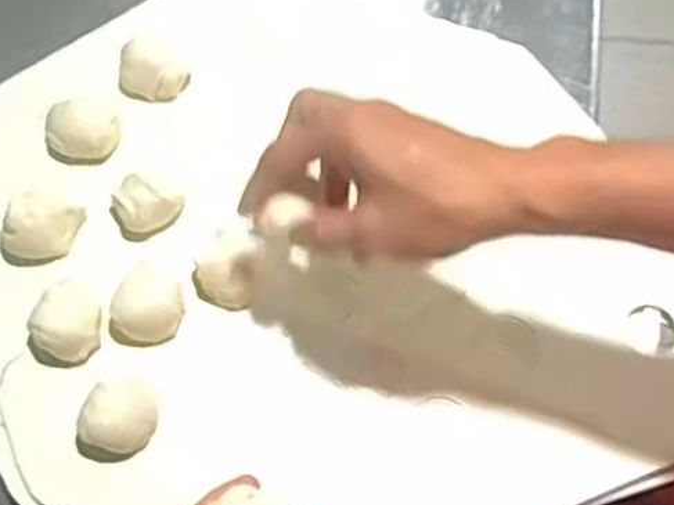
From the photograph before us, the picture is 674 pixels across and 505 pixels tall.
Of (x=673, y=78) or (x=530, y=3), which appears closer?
(x=530, y=3)

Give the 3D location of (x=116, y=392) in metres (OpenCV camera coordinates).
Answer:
(-0.134, 0.085, 0.515)

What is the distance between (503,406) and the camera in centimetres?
53.2

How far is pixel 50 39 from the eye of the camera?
2.116 feet

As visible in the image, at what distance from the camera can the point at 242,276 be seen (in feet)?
1.73

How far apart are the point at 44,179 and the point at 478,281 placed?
12.09 inches

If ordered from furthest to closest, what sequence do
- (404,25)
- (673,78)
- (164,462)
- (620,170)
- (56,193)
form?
(673,78) > (404,25) > (56,193) > (164,462) > (620,170)

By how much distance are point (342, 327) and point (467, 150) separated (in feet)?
0.51

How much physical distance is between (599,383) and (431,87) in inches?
9.96

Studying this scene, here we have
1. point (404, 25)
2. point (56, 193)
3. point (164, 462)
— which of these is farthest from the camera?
point (404, 25)

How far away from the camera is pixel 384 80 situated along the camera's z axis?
639 mm

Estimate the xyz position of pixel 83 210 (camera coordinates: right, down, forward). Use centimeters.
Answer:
(-16.8, -2.8, 56.2)

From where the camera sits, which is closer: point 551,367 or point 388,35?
point 551,367

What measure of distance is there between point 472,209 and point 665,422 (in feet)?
0.74

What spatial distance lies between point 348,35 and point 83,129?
215 mm

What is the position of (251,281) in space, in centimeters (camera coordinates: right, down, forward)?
(-5.4, 1.8, 52.9)

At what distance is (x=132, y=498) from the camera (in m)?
0.50

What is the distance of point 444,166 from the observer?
0.41 metres

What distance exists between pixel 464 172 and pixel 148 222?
23.3 cm

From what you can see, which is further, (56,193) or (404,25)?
(404,25)

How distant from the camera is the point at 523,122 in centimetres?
63.0

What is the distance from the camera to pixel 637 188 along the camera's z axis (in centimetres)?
37.3

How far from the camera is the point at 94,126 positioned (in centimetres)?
57.4
